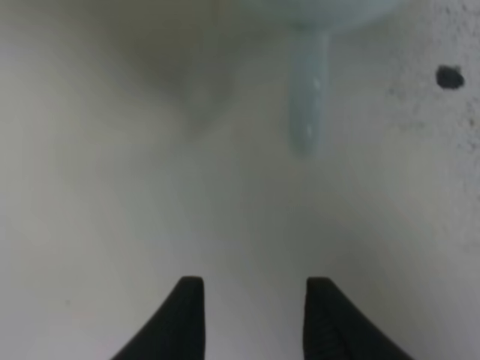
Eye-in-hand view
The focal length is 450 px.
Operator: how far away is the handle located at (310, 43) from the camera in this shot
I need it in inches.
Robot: 6.8 inches.
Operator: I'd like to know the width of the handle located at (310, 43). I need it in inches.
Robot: 0.5 inches.
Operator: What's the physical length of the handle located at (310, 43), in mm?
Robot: 48 millimetres.
